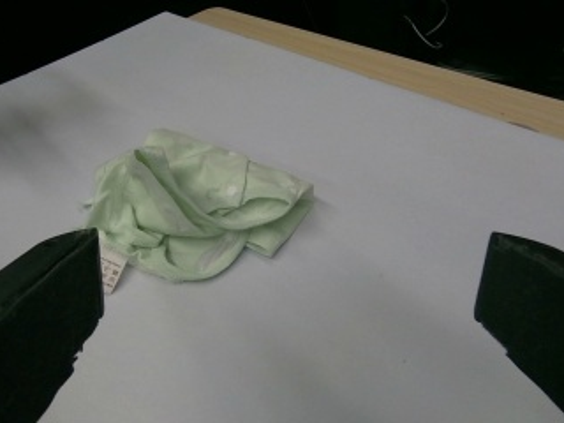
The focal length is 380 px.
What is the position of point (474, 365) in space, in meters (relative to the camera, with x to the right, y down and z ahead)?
(0.102, 0.082, 0.213)

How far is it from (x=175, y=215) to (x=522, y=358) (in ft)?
0.682

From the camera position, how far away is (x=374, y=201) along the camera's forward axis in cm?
29.9

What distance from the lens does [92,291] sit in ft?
0.259

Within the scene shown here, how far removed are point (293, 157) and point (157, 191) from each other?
136mm

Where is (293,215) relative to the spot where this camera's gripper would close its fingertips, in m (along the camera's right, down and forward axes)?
(0.009, -0.003, 0.177)

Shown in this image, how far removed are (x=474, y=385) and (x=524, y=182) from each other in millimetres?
168

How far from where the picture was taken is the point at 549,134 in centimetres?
37.1

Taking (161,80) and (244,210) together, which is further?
(161,80)

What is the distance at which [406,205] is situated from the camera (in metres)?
0.294

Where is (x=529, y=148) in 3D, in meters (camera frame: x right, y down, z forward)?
(0.200, -0.051, 0.326)

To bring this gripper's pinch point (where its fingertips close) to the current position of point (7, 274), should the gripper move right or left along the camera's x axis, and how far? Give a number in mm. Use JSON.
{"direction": "left", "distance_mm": 47}

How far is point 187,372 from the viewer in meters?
0.219

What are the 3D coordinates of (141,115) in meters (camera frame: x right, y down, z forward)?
(-0.155, -0.107, 0.413)

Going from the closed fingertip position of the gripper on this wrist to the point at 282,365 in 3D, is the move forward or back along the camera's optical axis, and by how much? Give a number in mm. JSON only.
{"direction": "forward", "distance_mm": 106}

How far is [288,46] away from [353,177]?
0.306 metres

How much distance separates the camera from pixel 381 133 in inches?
14.04

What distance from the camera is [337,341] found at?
227 mm

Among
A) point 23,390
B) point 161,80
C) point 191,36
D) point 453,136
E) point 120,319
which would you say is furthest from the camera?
point 191,36

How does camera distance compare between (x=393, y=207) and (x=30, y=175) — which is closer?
(x=393, y=207)

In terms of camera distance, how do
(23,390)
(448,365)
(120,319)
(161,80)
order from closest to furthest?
(23,390) < (448,365) < (120,319) < (161,80)

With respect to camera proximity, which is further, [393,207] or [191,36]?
[191,36]

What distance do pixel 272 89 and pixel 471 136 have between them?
0.205m

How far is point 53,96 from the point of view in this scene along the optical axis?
465mm

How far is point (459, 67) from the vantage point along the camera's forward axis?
1.650 meters

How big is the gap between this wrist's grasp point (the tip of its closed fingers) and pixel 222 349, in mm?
142

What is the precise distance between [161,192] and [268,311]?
102mm
